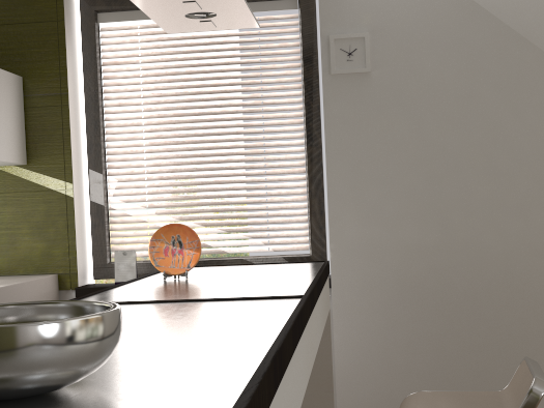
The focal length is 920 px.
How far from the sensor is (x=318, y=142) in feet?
15.0

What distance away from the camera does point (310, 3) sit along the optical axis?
456 centimetres

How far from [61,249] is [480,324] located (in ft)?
6.71

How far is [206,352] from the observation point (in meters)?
1.47

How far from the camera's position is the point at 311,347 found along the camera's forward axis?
2.36 metres

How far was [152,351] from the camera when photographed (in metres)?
1.50

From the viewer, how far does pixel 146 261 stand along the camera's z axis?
15.3 ft

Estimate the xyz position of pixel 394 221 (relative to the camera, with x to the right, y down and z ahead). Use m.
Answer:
(0.57, 0.08, 4.26)

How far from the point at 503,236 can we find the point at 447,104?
659mm

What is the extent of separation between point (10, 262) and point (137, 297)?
223 centimetres

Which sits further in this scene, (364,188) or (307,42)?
(307,42)

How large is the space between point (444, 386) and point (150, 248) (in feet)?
5.81

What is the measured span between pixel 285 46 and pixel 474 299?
1.55m

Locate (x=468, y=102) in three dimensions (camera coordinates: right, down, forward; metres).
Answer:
(0.90, -0.47, 4.23)

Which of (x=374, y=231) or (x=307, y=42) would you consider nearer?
(x=374, y=231)

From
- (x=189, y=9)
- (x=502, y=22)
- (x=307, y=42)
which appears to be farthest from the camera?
(x=307, y=42)

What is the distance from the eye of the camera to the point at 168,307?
7.28 ft

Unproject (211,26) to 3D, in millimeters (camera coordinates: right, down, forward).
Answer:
(-204, -601, 3127)

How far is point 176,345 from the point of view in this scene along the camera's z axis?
1565mm

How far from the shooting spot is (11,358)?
1058 mm

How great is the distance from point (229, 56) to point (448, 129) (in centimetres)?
117

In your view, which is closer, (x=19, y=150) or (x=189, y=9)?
(x=189, y=9)

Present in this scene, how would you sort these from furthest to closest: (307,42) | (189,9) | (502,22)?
1. (307,42)
2. (502,22)
3. (189,9)
